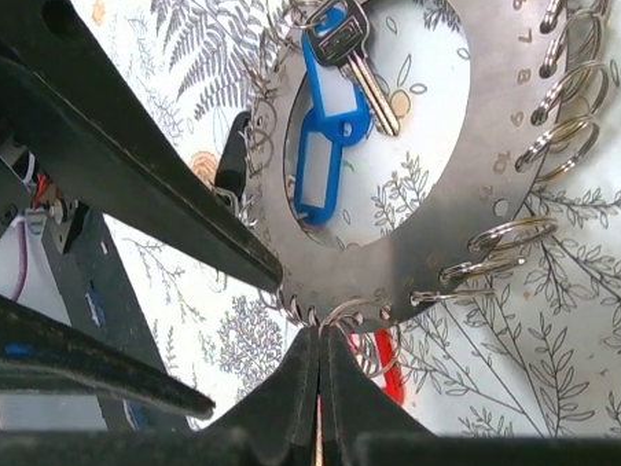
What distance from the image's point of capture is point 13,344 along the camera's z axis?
0.10 m

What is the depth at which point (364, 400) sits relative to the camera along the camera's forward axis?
89 mm

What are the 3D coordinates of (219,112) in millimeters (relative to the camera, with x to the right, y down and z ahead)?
(-46, -60, 277)

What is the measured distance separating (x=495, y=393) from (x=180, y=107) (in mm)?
223

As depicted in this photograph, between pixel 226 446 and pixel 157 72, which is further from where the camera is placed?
pixel 157 72

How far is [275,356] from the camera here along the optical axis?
25.4cm

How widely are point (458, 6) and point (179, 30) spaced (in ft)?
0.60

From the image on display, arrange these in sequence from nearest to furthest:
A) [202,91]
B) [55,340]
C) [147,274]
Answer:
[55,340] → [202,91] → [147,274]

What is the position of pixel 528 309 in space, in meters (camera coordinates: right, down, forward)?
(0.066, 0.023, 0.160)

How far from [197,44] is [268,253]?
0.18 meters

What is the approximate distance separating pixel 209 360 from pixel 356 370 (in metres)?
0.21

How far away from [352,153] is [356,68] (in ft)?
0.11

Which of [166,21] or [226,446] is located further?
[166,21]

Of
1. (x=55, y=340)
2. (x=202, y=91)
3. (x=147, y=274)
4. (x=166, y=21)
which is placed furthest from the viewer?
(x=147, y=274)

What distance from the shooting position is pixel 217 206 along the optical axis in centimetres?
13.5

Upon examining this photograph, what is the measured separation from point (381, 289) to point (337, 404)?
0.09 meters

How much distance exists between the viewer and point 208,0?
0.911 feet

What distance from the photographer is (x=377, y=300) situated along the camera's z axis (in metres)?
0.18

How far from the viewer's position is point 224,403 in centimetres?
29.0

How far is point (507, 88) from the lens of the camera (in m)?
0.15

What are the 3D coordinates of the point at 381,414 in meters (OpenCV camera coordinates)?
(0.011, 0.029, 0.084)

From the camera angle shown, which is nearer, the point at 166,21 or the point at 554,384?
the point at 554,384

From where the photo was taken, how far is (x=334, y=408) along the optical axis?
0.282 ft
